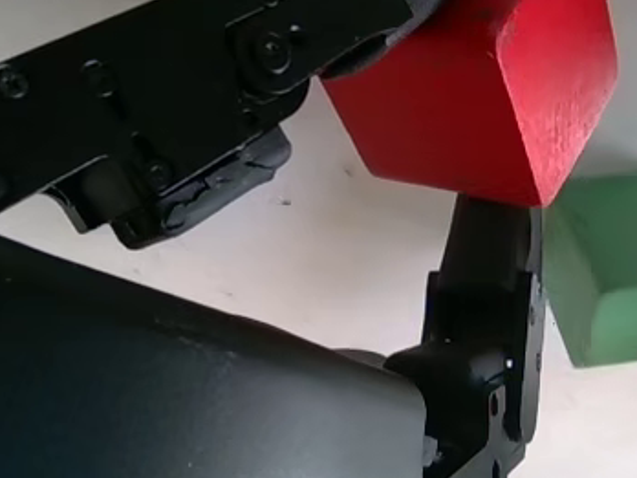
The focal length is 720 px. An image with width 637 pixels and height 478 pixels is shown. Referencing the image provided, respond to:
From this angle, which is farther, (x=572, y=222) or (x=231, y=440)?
(x=572, y=222)

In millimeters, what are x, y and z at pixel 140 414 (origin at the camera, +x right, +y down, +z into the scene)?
(-15, 15, 63)

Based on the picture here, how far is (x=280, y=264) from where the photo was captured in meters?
0.24

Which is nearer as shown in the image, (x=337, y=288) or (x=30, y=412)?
(x=30, y=412)

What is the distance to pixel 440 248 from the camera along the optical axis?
0.24 m

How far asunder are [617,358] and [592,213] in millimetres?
45

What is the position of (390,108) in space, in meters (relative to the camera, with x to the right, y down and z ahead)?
(0.015, -0.026, 0.144)

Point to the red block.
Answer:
(487, 68)

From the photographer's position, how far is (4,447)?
0.181 ft

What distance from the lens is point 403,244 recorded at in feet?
0.77

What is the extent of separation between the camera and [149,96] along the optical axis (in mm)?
84

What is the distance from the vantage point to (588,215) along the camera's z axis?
0.693 feet

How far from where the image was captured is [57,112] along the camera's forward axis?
3.08 inches

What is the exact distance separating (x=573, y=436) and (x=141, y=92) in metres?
0.32

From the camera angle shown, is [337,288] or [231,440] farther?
[337,288]

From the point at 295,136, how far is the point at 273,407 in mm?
135

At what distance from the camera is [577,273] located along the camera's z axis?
0.21m

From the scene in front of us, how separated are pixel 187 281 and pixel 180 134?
0.527 ft
